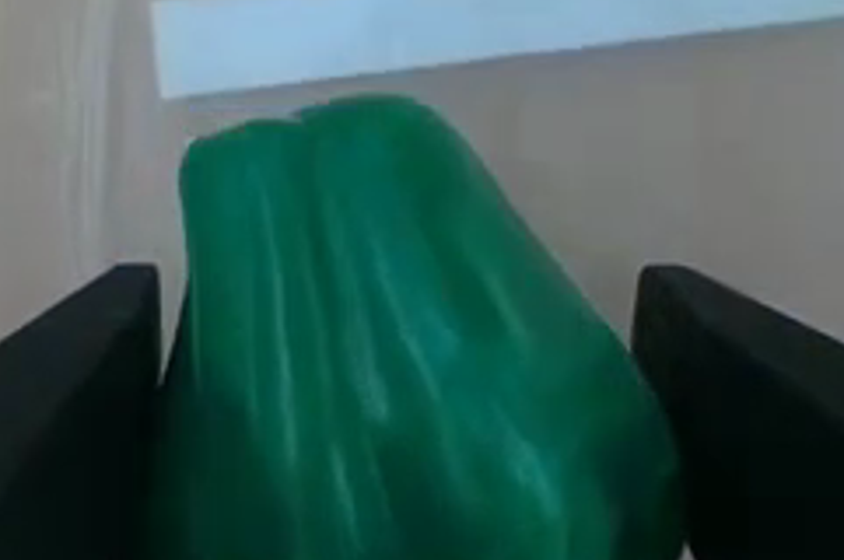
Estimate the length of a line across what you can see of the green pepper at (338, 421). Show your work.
Physical span ≈ 4.1 cm
Endpoints: (158, 414), (669, 434)
Span in pixels = √((669 - 158)² + (434 - 414)²) = 511 px
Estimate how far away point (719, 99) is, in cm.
13.0
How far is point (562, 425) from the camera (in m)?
0.085
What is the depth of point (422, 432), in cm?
8.5
